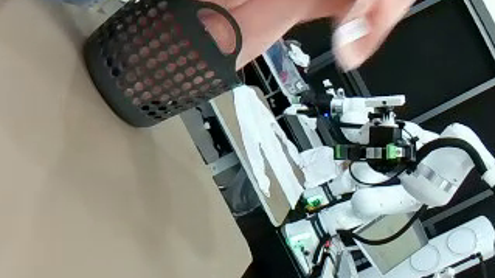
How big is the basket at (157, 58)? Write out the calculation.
Real size ≈ 20.4 cm
Edges: (123, 6), (205, 102)
Apparent size = √((205 - 123)² + (102 - 6)²) = 126 px
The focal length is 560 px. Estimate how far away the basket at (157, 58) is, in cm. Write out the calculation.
Distance from the camera = focal length × real size / apparent size = 560 × 20.4 / 126 = 90.7 cm
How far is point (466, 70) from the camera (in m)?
3.988
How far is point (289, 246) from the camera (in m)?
2.043
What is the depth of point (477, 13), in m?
3.797
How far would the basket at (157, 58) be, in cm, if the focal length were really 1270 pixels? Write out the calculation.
Distance from the camera = focal length × real size / apparent size = 1270 × 20.4 / 126 = 205.6 cm
